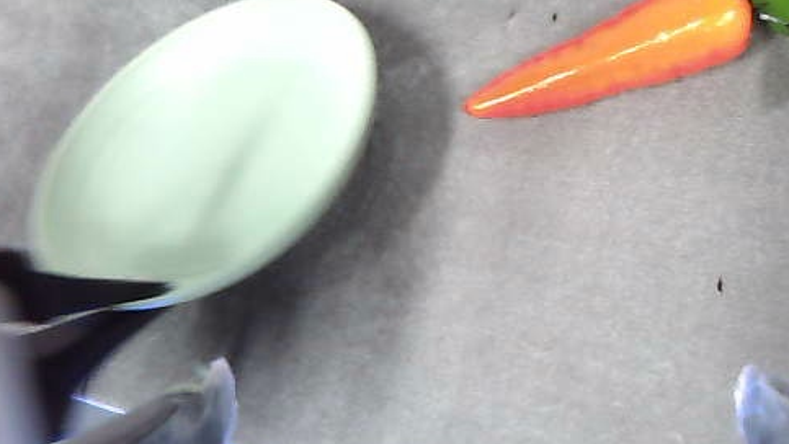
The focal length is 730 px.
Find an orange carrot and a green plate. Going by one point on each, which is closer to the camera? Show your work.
Orange carrot: pixel (686, 28), depth ≈ 32.4 cm
Green plate: pixel (214, 149), depth ≈ 40.8 cm
Depths: 32.4 < 40.8
Closer to the camera: orange carrot
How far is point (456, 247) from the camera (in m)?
0.37
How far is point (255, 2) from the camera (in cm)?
41.8
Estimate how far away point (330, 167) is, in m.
0.35
